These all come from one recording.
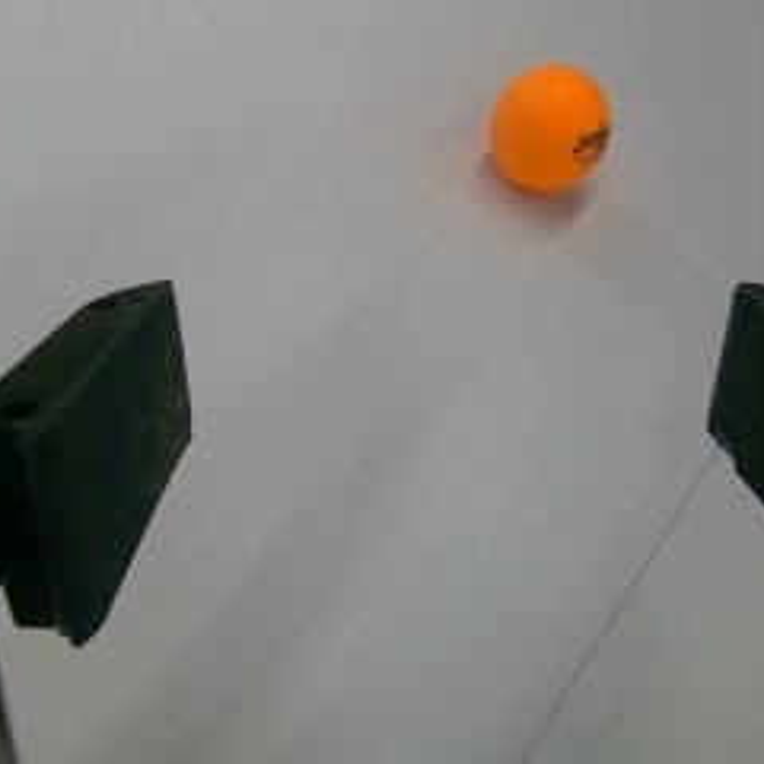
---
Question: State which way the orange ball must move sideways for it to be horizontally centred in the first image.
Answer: left

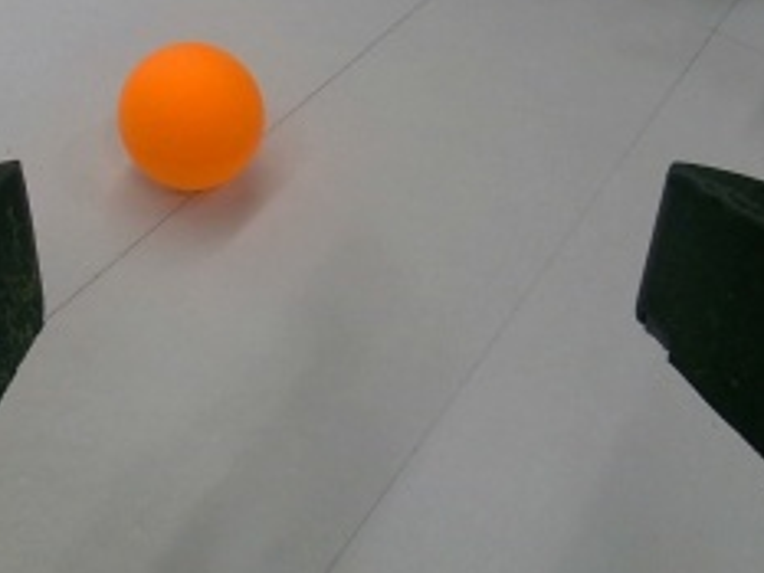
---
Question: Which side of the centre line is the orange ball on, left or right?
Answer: left

